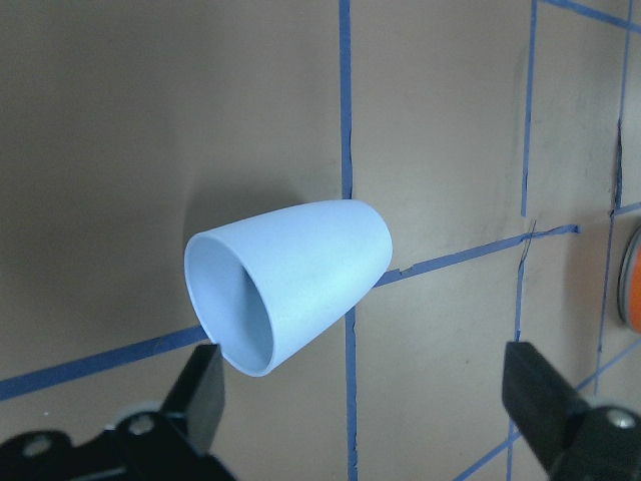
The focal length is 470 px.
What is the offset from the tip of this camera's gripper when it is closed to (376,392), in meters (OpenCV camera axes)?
(0.027, 0.086, 0.222)

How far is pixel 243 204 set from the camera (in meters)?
0.280

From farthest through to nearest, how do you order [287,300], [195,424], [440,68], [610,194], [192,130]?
[610,194]
[440,68]
[192,130]
[287,300]
[195,424]

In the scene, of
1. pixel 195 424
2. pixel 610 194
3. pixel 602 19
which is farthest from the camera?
pixel 610 194

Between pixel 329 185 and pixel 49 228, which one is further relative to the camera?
pixel 329 185

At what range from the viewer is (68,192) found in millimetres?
220

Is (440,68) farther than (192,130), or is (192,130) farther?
(440,68)

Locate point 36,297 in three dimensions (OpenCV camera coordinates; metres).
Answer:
(-0.136, 0.027, 0.218)

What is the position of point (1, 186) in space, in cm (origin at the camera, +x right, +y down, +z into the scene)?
(-14.3, -2.3, 20.3)

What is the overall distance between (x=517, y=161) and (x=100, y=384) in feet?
1.341

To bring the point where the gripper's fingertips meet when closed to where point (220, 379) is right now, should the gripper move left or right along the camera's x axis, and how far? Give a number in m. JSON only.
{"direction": "left", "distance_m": 0.045}

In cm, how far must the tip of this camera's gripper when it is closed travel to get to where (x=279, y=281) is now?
7.0

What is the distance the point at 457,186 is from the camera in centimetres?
41.0

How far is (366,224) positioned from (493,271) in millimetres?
244

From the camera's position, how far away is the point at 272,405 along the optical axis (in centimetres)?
31.5

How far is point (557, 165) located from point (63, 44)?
1.591 ft

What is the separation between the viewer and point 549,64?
478mm

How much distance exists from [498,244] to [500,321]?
0.279ft

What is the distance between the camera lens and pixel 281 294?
0.215 m

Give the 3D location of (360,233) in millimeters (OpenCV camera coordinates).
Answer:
(18, -3, 266)

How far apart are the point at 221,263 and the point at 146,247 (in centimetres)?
4.0

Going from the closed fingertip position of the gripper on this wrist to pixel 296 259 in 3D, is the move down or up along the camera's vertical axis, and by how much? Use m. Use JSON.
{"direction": "up", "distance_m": 0.029}

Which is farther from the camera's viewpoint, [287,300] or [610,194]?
[610,194]

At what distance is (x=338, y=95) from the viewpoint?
1.027ft

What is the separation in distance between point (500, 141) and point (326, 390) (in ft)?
0.913

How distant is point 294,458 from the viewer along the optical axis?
335mm

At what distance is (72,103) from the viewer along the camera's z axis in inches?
8.51
